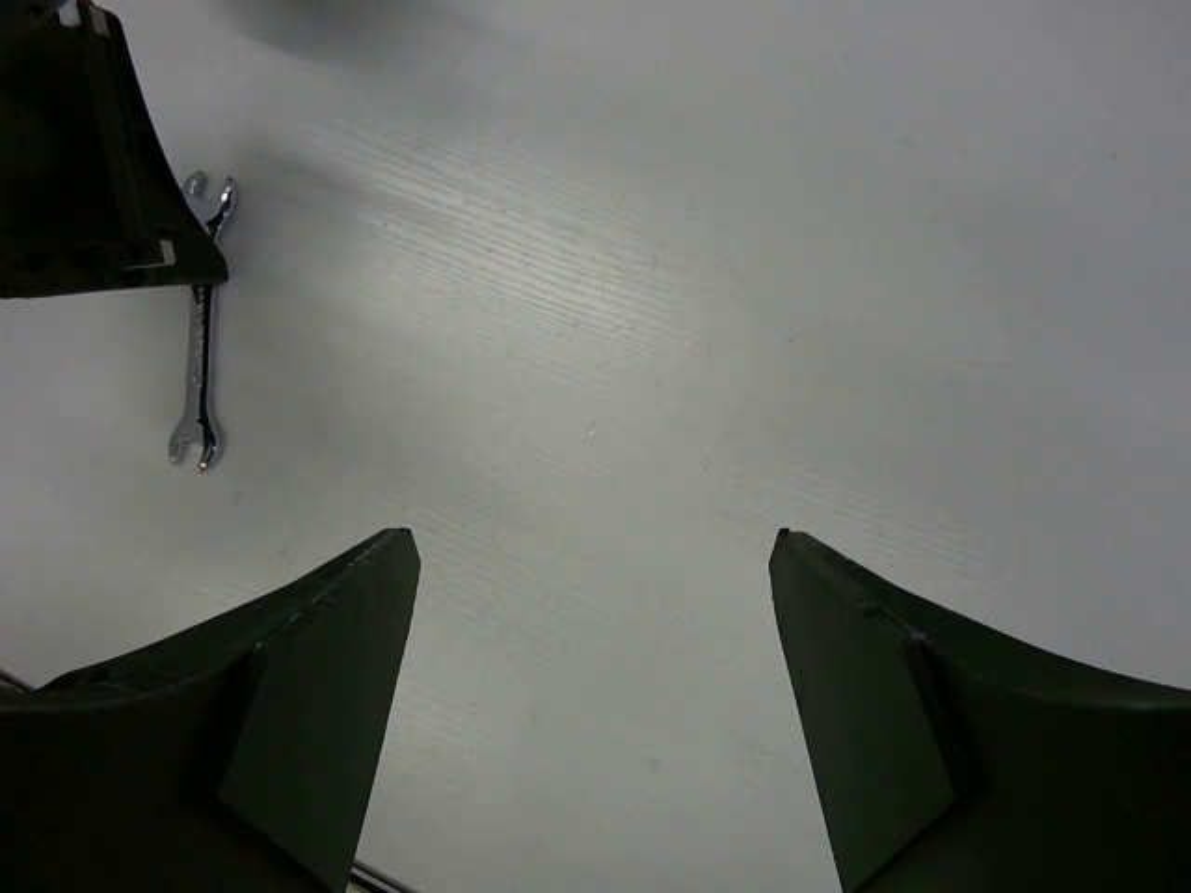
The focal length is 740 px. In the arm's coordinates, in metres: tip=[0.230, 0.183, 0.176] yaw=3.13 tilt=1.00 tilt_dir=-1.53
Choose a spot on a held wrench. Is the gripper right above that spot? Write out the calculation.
Held wrench: at (198, 373)
Spot straight below the gripper: (626, 546)
Offset right in the image ≈ -0.205 m
Offset up in the image ≈ 0.082 m
Image right, in the arm's axes = (cos(yaw), sin(yaw)) = (cos(3.13), sin(3.13)) = (-1.000, 0.012)
Image up, in the arm's axes = (-sin(yaw), cos(yaw)) = (-0.012, -1.000)
Move = offset right * image right + offset up * image up = -0.205 * (-1.000, 0.012) + 0.082 * (-0.012, -1.000) = (0.204, -0.084) m
New position = tip + move = (0.230, 0.183) + (0.204, -0.084) = (0.434, 0.099) m
Distance to move = sqrt(0.204^2 + (-0.084)^2) = 0.221 m
Lined up (within 0.02 m)? 0.221 >= 0.02, so no
